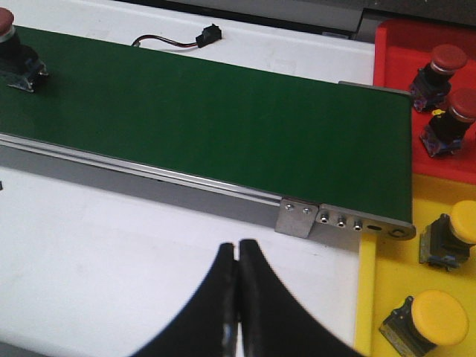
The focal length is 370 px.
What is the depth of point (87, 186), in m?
0.41
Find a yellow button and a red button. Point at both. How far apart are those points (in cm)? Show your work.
Yellow button: pixel (439, 315), depth ~ 25.8 cm
Red button: pixel (448, 57), depth ~ 40.3 cm
Gap across the image ~ 24.2 cm
Depth gap = 40.3 - 25.8 = 14.5 cm
Distance = sqrt(gap across the image**2 + depth gap**2) = sqrt(24.2**2 + 14.5**2) = 28.2 cm
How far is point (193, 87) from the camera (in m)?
0.39
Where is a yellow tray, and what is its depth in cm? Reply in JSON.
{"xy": [392, 274], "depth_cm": 34.9}
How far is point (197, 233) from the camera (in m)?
0.38
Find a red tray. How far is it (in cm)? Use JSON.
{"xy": [405, 42], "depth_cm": 51.8}
